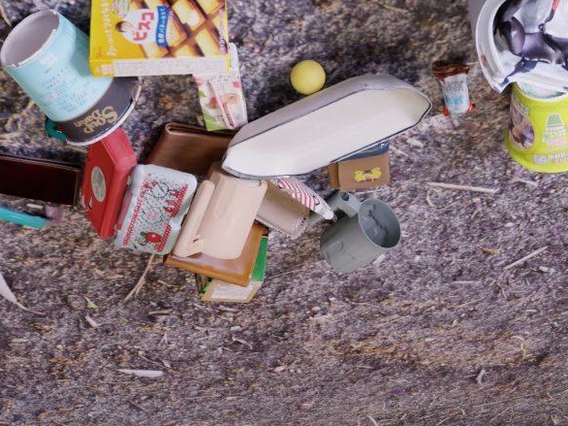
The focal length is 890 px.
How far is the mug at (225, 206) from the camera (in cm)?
114.5
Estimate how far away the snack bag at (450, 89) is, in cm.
110.6
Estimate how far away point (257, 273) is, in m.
1.296
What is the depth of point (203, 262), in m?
1.253
